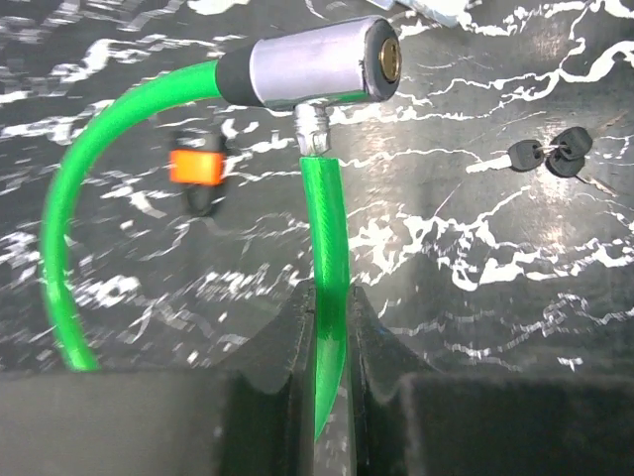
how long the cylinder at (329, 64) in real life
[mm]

Approx. 57 mm.

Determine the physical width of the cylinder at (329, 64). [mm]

Approx. 19 mm.

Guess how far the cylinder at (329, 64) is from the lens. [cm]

Approx. 11.6 cm.

